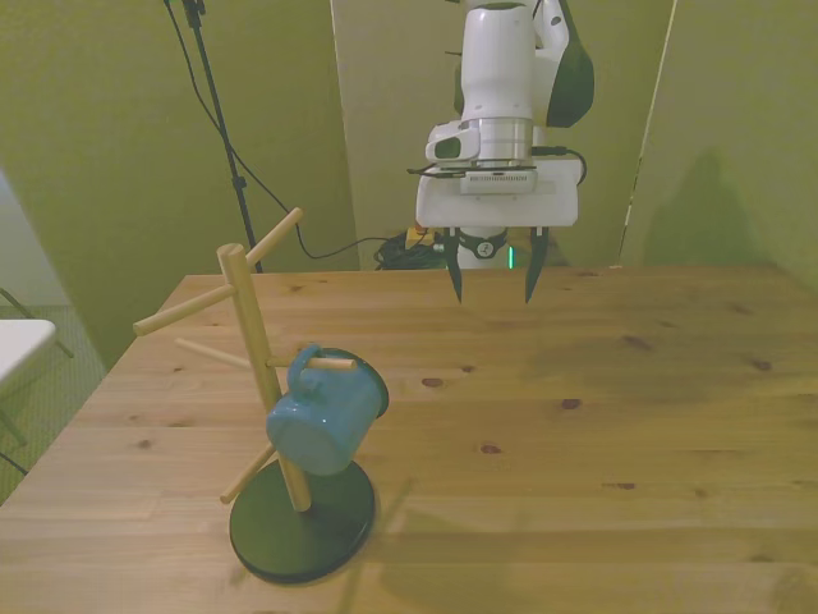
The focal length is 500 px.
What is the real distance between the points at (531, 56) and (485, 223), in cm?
19.4
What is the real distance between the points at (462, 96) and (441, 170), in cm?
10.8
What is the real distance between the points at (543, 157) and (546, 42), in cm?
21.1
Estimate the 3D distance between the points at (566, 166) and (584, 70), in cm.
13.6
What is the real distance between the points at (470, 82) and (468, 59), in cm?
2.7
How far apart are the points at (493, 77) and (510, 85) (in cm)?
2.1
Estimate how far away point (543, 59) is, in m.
0.641
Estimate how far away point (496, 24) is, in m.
0.557
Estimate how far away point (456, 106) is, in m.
0.662
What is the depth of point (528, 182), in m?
0.616
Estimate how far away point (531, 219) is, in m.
0.624
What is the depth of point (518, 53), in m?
0.561
